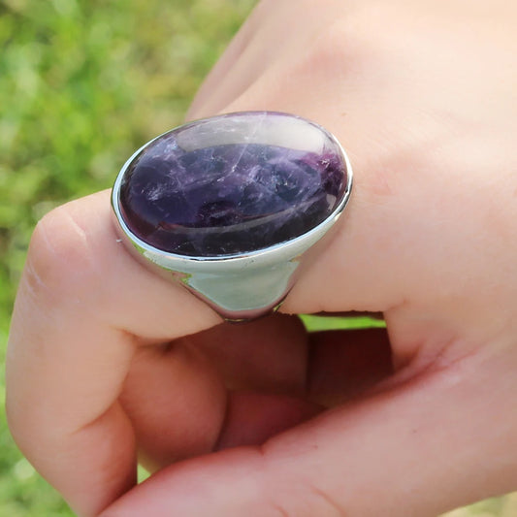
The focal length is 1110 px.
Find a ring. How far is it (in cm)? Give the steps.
Location: (234, 205)
Opposite edges: (119, 234), (350, 174)
Size in the image = √((350 − 119)² + (234 − 174)²) = 239 px
Physical size ≈ 3.0 cm
Distance = focal length × physical size / size in the image = 1110 × 3.0 / 239 = 13.9 cm
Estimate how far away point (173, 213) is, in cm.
13.8
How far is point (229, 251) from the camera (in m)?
0.14
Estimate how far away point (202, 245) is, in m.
0.14
